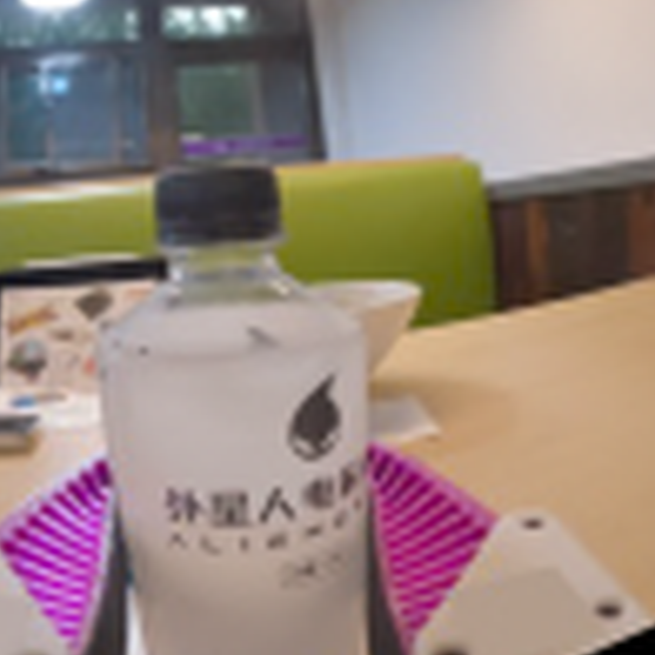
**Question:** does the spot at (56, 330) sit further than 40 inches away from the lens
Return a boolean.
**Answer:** false

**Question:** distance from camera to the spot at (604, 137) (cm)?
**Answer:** roughly 136 centimeters

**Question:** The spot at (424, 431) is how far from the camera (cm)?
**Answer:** roughly 46 centimeters

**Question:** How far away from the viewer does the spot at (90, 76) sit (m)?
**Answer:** roughly 2.75 meters

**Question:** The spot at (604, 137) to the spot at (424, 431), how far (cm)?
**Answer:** roughly 124 centimeters

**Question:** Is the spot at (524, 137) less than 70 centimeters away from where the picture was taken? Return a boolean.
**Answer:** false

